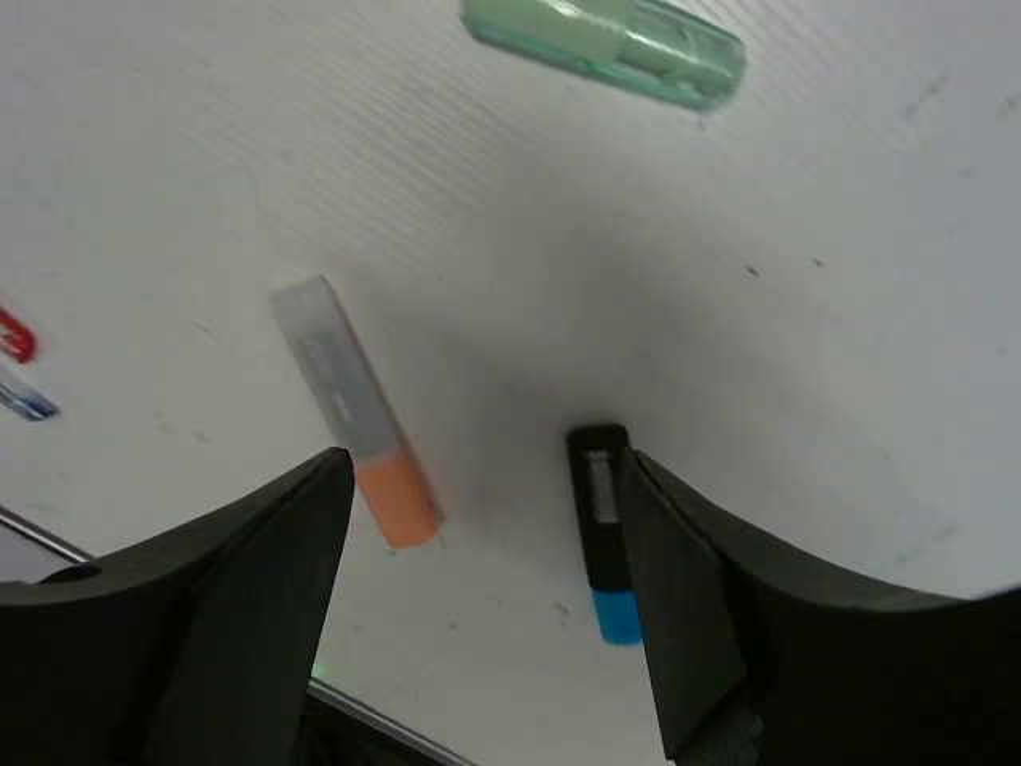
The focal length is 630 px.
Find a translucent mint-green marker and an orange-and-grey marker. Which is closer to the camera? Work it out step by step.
Translucent mint-green marker: pixel (643, 47), depth ≈ 17.9 cm
Orange-and-grey marker: pixel (316, 331), depth ≈ 23.8 cm
Compare the depths: 17.9 < 23.8
Closer to the camera: translucent mint-green marker
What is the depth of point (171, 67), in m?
0.206
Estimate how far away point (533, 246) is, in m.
0.219
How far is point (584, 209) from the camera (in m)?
0.211
